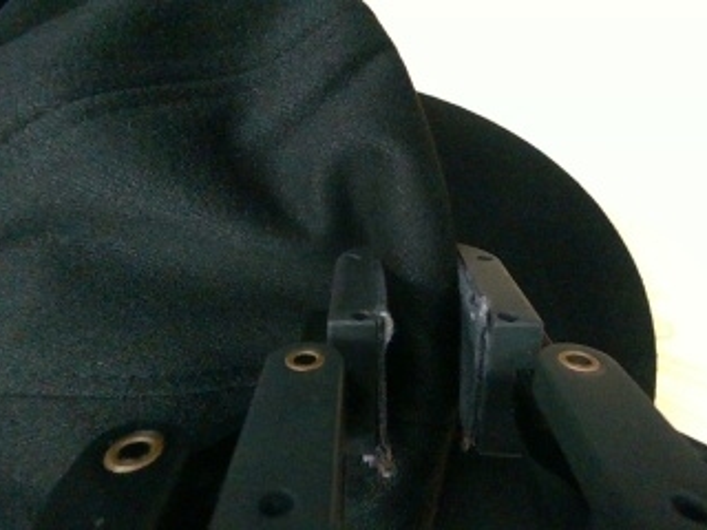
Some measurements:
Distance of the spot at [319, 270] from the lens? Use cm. Approximately 13.1 cm.
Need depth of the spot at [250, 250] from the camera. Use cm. Approximately 13.5 cm.
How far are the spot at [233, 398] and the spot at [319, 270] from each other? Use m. Approximately 0.041 m.
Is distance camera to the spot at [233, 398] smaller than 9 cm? No.
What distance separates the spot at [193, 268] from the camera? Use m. Approximately 0.137 m.
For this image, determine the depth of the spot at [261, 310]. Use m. Approximately 0.133 m.
